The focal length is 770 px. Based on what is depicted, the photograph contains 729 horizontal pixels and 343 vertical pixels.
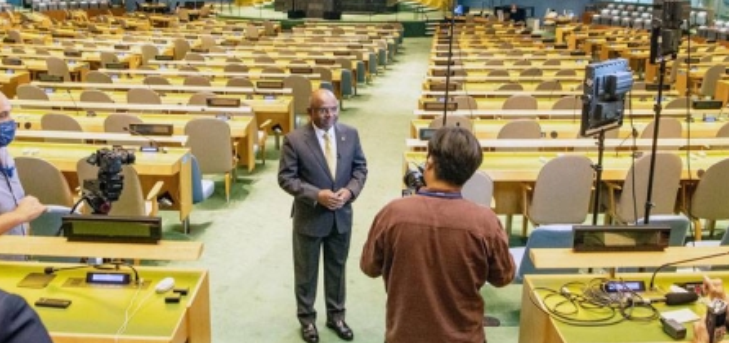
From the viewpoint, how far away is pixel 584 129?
15.6 feet

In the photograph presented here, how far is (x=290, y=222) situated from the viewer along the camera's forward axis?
6794 mm

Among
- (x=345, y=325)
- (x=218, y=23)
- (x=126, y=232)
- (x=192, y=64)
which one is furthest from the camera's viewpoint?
(x=218, y=23)

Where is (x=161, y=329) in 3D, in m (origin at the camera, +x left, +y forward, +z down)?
(0.75, 2.83, 0.58)

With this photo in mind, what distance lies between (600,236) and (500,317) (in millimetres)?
1803

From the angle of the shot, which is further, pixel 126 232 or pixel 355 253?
pixel 355 253

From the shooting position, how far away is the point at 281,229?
260 inches

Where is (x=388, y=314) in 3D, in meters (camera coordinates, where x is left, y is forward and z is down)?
(-0.09, 2.85, 0.53)

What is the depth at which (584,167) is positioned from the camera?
5.49 m

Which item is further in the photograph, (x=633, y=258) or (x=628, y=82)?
(x=628, y=82)

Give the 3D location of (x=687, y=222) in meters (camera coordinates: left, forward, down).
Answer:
(-1.79, 4.32, 0.29)

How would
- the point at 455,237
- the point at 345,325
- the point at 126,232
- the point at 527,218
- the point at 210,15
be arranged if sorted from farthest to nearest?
the point at 210,15, the point at 527,218, the point at 345,325, the point at 126,232, the point at 455,237

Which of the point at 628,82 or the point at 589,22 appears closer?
the point at 628,82

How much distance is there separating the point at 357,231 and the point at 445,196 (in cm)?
394

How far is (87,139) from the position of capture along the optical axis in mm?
6680

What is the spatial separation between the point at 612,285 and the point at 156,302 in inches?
74.7

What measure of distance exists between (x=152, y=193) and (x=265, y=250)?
103 centimetres

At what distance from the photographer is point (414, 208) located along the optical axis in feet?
8.87

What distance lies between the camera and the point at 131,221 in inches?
124

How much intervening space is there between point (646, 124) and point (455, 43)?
393 inches

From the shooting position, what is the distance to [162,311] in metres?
2.98

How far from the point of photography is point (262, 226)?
665cm

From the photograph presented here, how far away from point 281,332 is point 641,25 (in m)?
22.2
